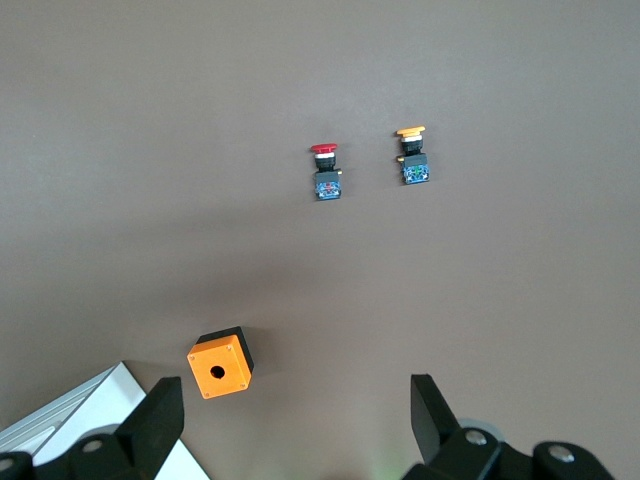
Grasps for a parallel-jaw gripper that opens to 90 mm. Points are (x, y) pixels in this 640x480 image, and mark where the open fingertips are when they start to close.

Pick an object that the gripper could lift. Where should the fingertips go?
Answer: [[309, 173], [347, 170]]

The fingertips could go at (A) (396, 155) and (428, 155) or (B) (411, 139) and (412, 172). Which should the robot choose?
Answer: A

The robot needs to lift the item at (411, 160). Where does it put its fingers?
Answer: [[393, 158], [429, 153]]

